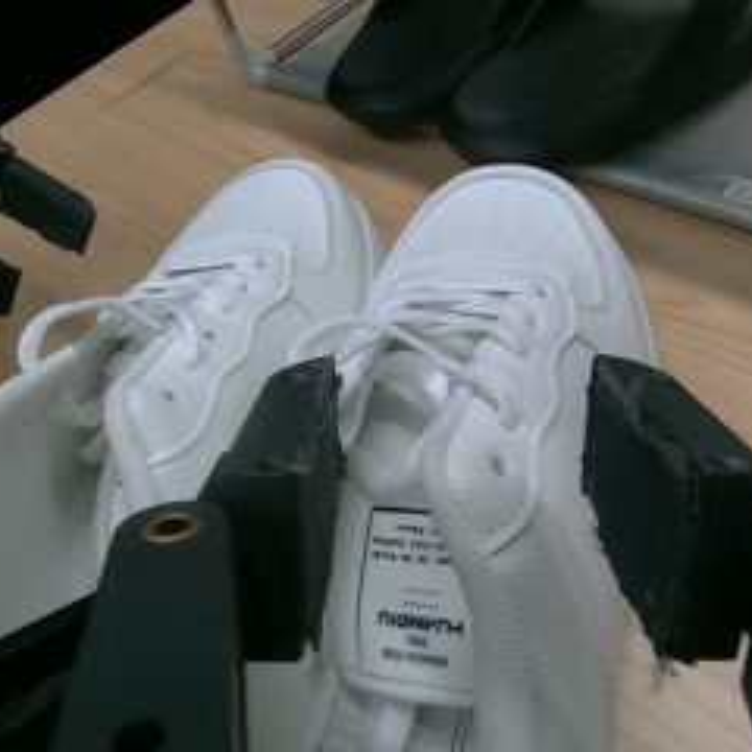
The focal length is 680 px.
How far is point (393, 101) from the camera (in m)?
0.347
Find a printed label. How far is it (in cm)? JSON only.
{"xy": [412, 600], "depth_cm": 16.7}
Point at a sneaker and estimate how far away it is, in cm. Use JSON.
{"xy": [452, 308], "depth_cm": 19.2}
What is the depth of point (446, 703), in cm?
15.8
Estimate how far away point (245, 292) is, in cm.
21.7
